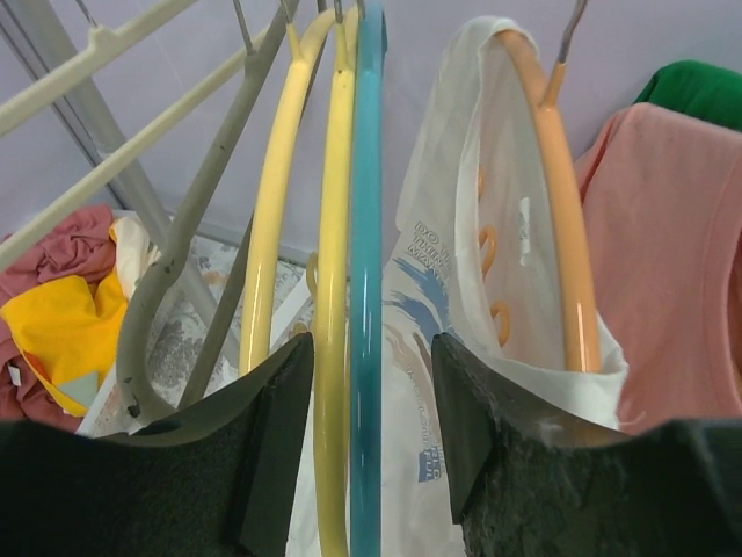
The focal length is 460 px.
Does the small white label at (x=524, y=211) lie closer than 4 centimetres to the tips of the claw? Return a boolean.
False
